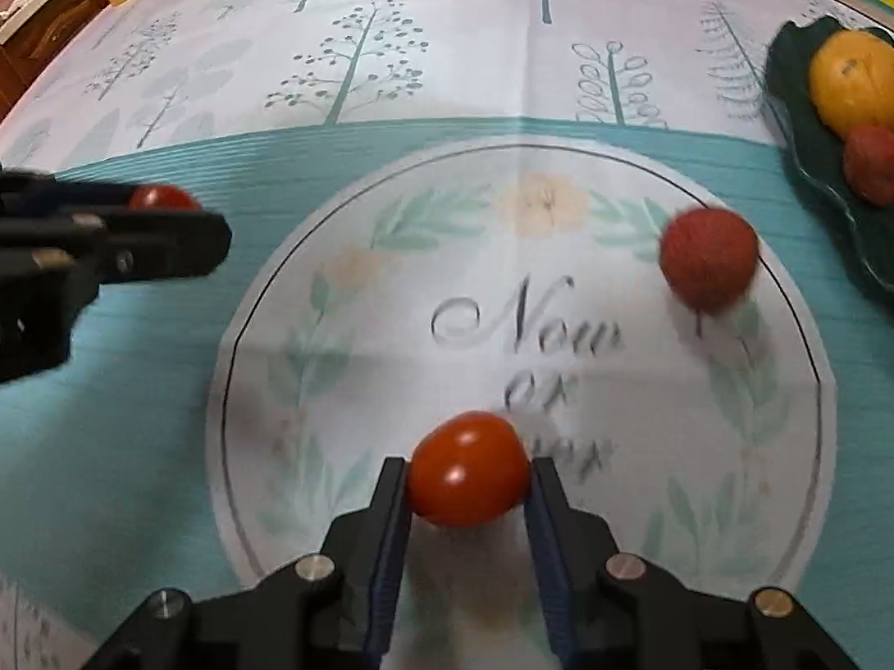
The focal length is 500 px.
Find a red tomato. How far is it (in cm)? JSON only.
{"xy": [472, 467], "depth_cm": 10.4}
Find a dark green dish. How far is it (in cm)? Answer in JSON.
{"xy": [868, 245], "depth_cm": 12.8}
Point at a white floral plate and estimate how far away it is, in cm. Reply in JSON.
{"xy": [485, 275], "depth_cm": 15.9}
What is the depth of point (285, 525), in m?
0.130
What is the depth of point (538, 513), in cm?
9.8
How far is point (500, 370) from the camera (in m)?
0.145
